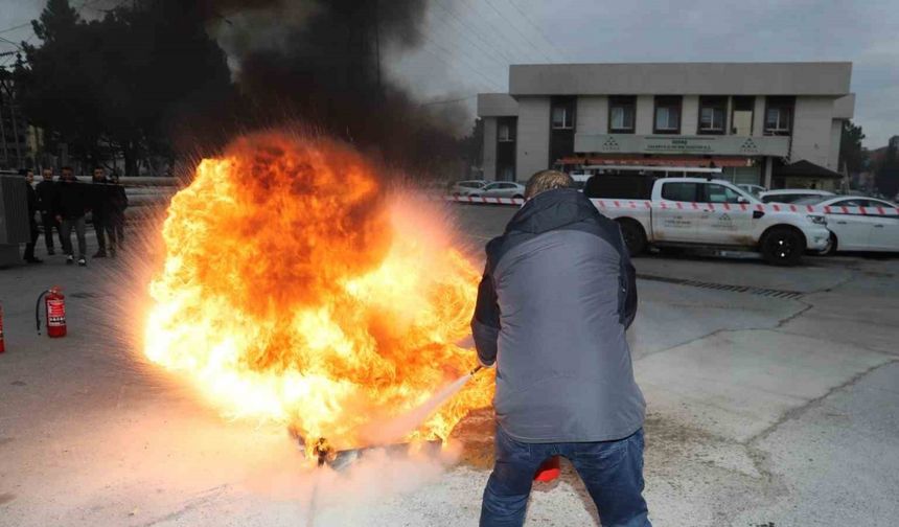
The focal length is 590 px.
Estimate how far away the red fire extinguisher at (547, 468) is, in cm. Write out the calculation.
Endpoints: (535, 481), (559, 458)
Physical size ≈ 14.1 cm
Size in pixels = √((559 − 535)² + (481 − 458)²) = 33 px
Distance from the camera = focal length × physical size / size in pixels = 590 × 14.1 / 33 = 252.1 cm
